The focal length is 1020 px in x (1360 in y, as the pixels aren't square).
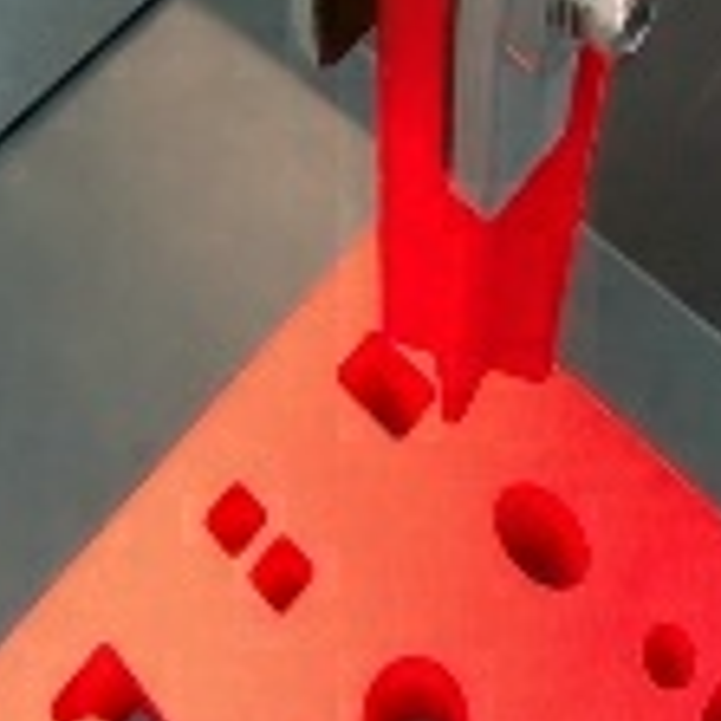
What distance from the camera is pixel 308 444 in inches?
15.14

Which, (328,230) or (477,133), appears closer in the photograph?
(477,133)

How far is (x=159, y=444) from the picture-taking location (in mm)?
448

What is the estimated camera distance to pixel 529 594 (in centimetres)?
35.6

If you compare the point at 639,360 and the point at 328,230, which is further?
the point at 328,230

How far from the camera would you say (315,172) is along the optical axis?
50.9cm

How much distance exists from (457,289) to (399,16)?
0.129 ft

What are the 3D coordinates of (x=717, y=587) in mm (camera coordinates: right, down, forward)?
(123, 59, 352)

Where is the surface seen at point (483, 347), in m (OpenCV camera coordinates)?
(0.022, -0.002, 0.181)

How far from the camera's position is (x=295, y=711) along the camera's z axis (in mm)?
343

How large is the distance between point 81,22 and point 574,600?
1.185 ft

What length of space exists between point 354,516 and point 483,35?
0.26 meters

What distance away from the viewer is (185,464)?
38.4cm

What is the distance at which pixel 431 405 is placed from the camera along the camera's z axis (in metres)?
0.39

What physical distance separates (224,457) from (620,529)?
0.15m

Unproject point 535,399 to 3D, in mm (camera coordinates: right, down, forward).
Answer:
(67, 11, 388)

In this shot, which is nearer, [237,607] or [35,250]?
[237,607]

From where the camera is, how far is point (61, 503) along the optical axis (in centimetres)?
43.9

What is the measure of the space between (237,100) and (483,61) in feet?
1.39

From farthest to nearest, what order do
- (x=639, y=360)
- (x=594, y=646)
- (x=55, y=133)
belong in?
1. (x=55, y=133)
2. (x=639, y=360)
3. (x=594, y=646)

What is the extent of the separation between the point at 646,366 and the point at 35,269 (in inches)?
11.43

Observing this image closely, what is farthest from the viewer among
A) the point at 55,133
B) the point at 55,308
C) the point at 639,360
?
the point at 55,133

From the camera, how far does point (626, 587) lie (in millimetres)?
354
